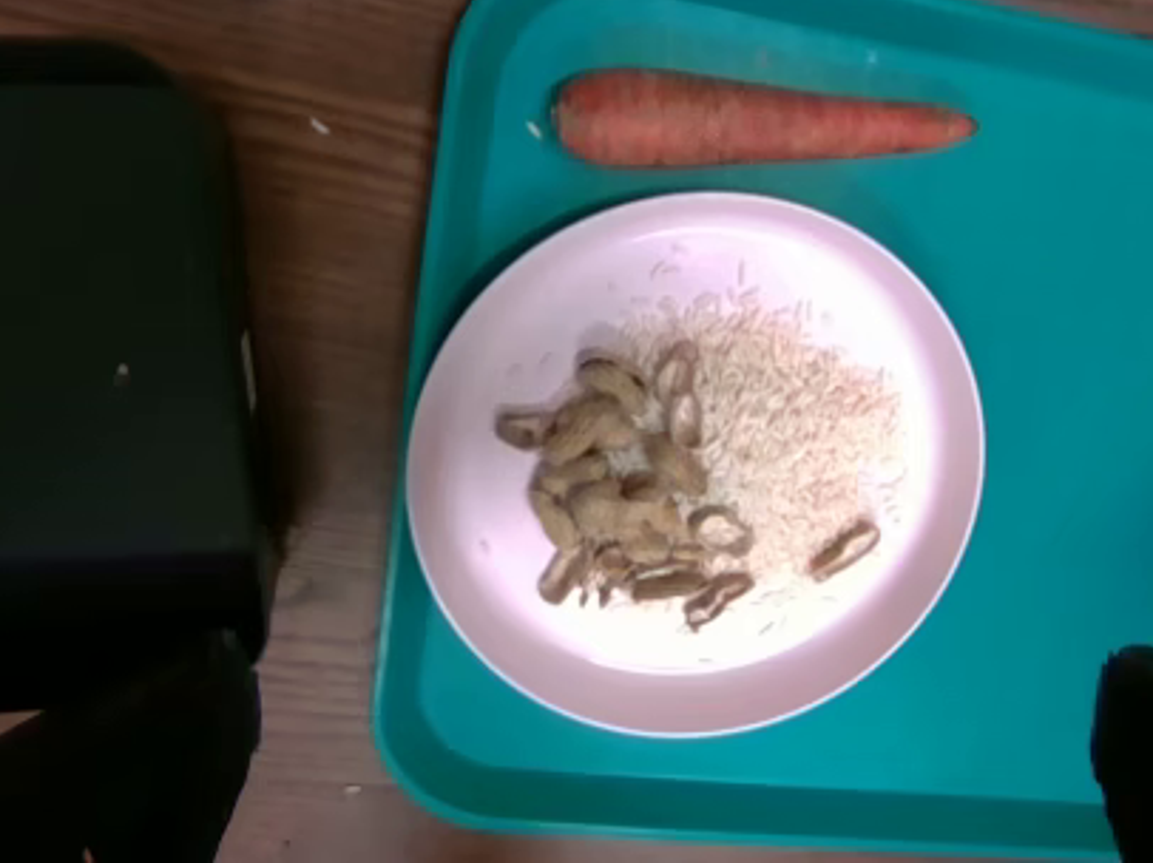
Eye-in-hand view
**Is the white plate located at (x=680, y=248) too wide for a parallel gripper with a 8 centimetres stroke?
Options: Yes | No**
Yes

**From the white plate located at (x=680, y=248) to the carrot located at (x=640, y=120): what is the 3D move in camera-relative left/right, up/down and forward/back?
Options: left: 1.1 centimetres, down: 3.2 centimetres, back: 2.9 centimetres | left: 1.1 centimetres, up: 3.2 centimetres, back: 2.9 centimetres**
left: 1.1 centimetres, up: 3.2 centimetres, back: 2.9 centimetres

